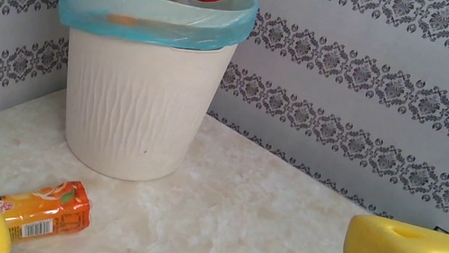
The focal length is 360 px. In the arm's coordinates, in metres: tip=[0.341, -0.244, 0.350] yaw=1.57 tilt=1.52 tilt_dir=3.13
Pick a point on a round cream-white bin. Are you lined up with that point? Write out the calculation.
Round cream-white bin: pixel (140, 95)
Spot straight below the gripper: below the image
Offset right in the image ~ -0.008 m
Offset up in the image ~ 0.348 m
Image right, in the arm's axes = (cos(yaw), sin(yaw)) = (cos(1.57), sin(1.57)) = (0.001, 1.000)
Image up, in the arm's axes = (-sin(yaw), cos(yaw)) = (-1.000, 0.001)
Move = offset right * image right + offset up * image up = -0.008 * (0.001, 1.000) + 0.348 * (-1.000, 0.001) = (-0.348, -0.008) m
Target = tip + move = (0.341, -0.244) + (-0.348, -0.008) = (-0.007, -0.252) m
Length of the move = sqrt((-0.348)**2 + (-0.008)**2) = 0.348 m
Lined up (within 0.02 m)? 0.348 >= 0.02, so no
